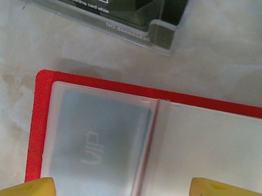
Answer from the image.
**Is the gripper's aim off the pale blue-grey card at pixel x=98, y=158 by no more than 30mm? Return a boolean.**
True

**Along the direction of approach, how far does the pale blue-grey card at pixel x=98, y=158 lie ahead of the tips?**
23mm from the fingertips.

